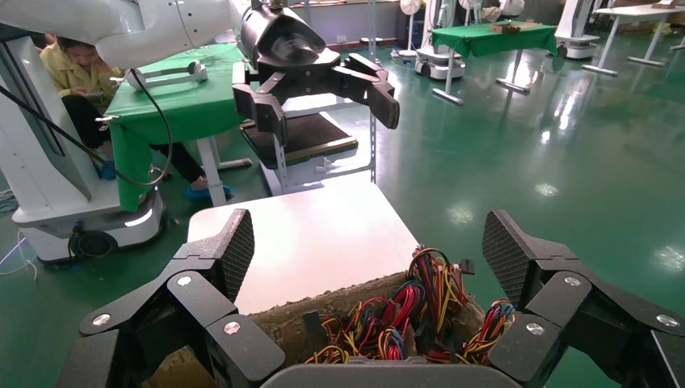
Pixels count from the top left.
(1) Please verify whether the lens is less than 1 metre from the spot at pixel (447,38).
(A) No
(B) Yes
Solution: A
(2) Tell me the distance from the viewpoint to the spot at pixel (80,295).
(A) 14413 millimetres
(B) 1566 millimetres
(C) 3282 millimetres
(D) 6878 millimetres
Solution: B
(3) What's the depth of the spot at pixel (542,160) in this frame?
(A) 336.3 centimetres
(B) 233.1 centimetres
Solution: B
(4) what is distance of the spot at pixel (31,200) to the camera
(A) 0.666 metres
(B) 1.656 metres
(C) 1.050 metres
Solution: B
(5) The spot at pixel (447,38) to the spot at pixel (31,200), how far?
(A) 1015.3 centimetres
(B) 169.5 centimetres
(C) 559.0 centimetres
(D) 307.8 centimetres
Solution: D
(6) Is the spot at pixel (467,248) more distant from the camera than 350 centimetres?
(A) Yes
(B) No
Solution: B
